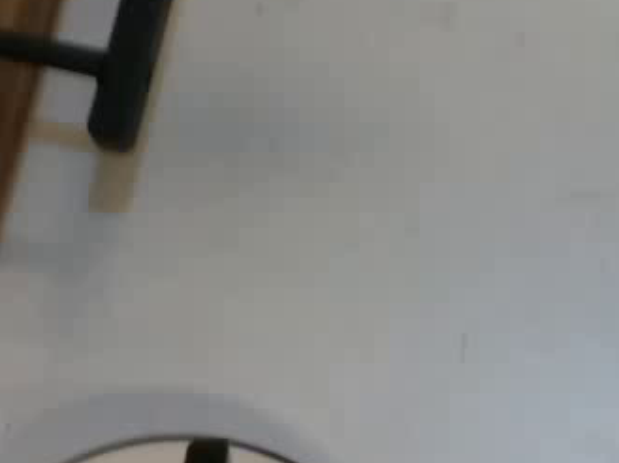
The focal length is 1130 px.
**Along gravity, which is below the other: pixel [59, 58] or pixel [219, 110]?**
Pixel [219, 110].

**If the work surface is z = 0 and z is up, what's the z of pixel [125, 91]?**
Approx. 70 mm.

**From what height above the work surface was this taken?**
Approx. 422 mm.

